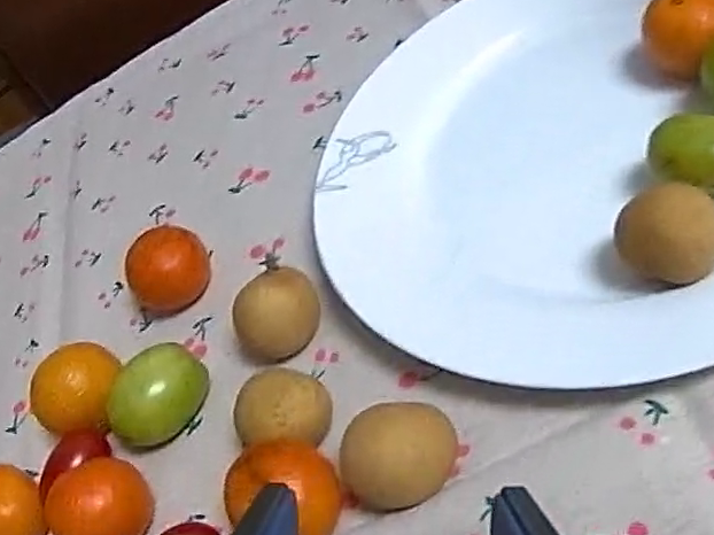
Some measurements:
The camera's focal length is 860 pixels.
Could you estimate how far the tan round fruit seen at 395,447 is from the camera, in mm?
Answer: About 211 millimetres
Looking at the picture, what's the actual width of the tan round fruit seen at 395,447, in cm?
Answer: About 3 centimetres
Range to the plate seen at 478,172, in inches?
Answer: About 11 inches
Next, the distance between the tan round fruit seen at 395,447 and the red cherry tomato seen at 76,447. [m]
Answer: About 0.12 metres
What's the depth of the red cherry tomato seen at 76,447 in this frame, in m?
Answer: About 0.27 metres
